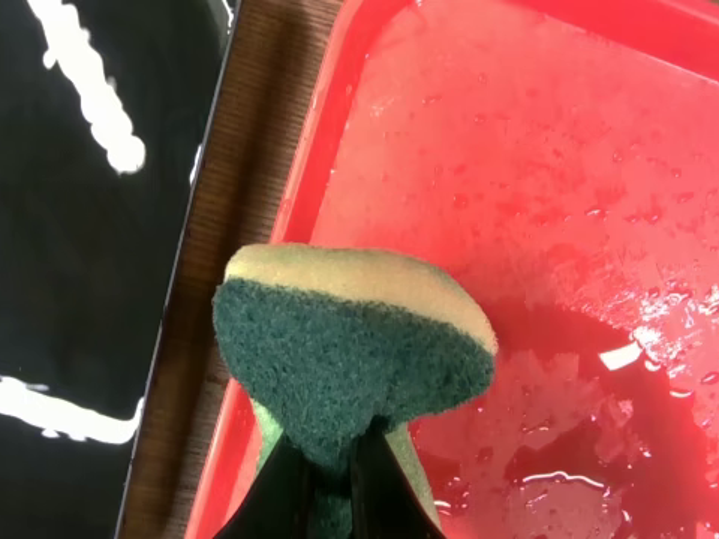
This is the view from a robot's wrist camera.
Input: How far back from the lens is the point at (315, 50)?
Output: about 0.166 m
Input: what depth is the point at (250, 325) at
Output: about 0.082 m
Input: Is the point at (351, 255) nearer the camera than the point at (439, 172), or is it the reverse?
Output: the point at (351, 255)
Input: Which is closer to the camera if you compare the point at (268, 418) and the point at (489, 506)?
Output: the point at (268, 418)
Input: Give me the depth of the point at (718, 199).
Output: about 0.191 m
Input: Compute the norm of the vector from the point at (718, 199) to the point at (250, 325).
Output: about 0.193 m
